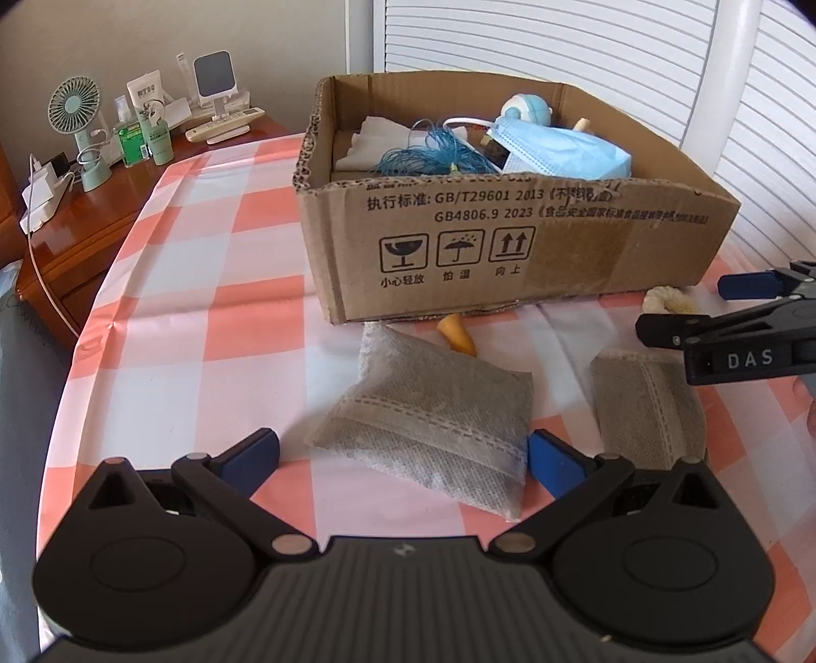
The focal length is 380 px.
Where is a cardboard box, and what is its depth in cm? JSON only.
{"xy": [395, 247], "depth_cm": 15.2}
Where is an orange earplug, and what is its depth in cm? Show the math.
Position in the image: (452, 328)
Edges: (446, 316), (463, 353)
Span in the image = √((463 − 446)² + (353 − 316)²) = 41 px
Physical span ≈ 2.0 cm
Depth = focal length × physical span ÷ span in the image = 380 × 2.0 ÷ 41 = 18.5 cm
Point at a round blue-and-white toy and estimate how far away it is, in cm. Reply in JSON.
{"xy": [523, 106], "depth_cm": 29.2}
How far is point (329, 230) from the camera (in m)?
0.140
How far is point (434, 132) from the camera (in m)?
0.240
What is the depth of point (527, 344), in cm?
18.2
